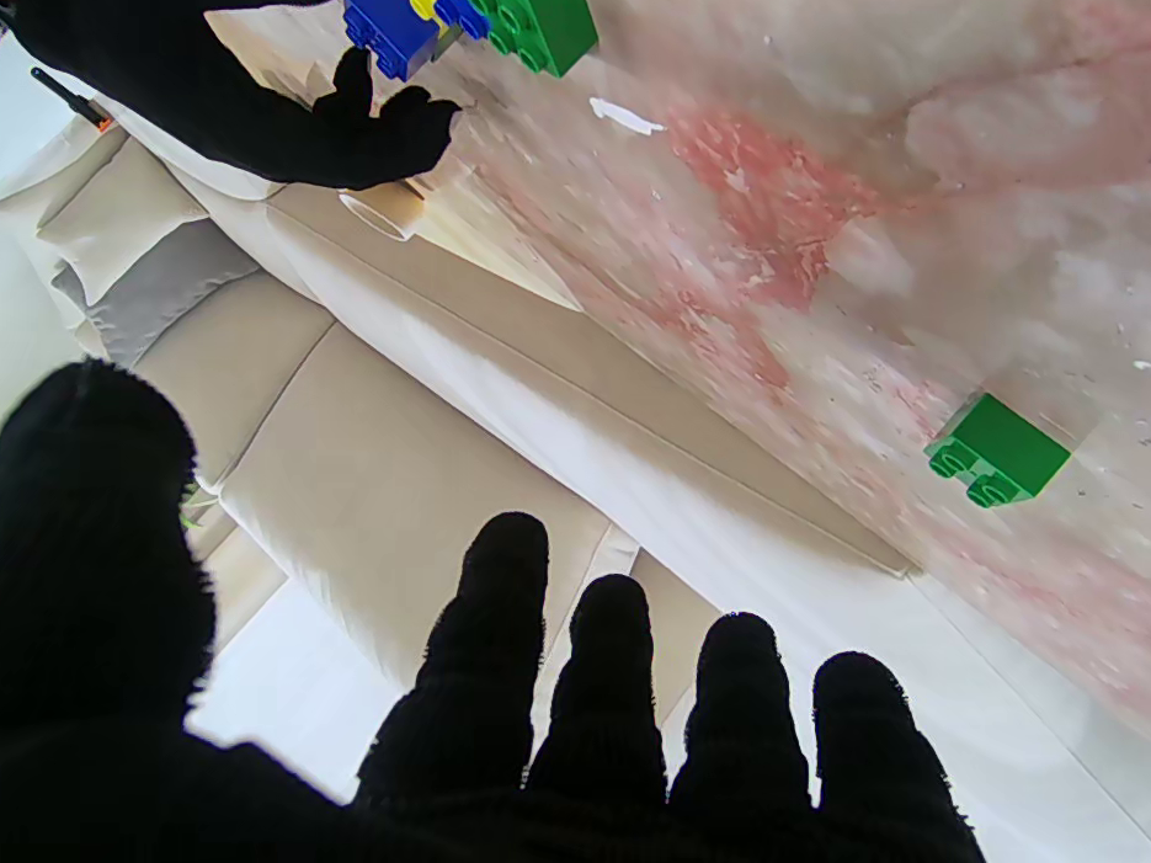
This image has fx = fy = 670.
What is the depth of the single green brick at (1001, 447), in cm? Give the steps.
Real span ≈ 3.4 cm
Edges: (965, 494), (1025, 418)
Span in the image = √((1025 - 965)² + (494 - 418)²) = 97 px
Distance from the camera = focal length · real span / span in the image = 670 · 3.4 / 97 = 23.5 cm
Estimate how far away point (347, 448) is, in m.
0.629
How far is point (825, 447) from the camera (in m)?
0.407
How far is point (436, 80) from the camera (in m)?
0.365
